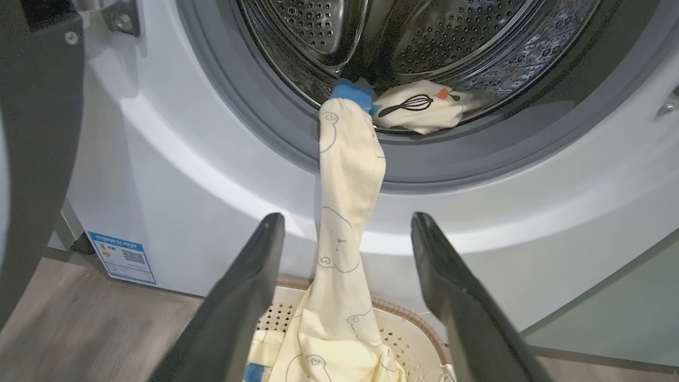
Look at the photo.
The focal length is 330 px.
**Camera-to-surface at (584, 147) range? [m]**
0.257m

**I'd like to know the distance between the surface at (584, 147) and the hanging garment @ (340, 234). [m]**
0.220m

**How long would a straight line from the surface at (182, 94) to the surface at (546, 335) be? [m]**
0.551m

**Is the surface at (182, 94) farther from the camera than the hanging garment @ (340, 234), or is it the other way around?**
the hanging garment @ (340, 234)

